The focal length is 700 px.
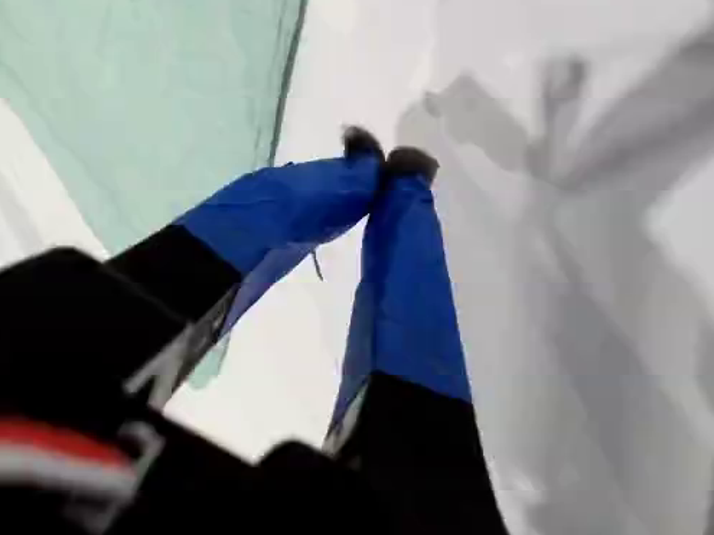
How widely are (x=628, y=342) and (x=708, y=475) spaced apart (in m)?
0.032

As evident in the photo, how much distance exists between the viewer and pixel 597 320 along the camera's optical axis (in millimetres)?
160

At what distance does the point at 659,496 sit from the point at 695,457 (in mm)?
15

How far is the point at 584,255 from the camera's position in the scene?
15.8 cm

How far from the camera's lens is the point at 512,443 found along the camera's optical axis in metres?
0.191

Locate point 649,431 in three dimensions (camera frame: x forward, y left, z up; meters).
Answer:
(0.160, -0.066, -0.037)

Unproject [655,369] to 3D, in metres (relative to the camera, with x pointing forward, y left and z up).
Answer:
(0.154, -0.065, -0.022)

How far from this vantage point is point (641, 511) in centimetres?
16.8

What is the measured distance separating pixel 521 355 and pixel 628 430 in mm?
30

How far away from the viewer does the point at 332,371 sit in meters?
0.238

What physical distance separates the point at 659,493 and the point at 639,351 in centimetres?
3.5

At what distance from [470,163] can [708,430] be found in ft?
0.257

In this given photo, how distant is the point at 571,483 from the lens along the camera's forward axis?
180 mm

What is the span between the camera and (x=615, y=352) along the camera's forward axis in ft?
0.524

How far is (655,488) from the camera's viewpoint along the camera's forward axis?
0.163 meters

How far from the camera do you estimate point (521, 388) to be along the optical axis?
18.3 cm

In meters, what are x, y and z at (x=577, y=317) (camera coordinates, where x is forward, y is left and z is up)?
(0.164, -0.051, -0.012)

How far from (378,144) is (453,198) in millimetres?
26
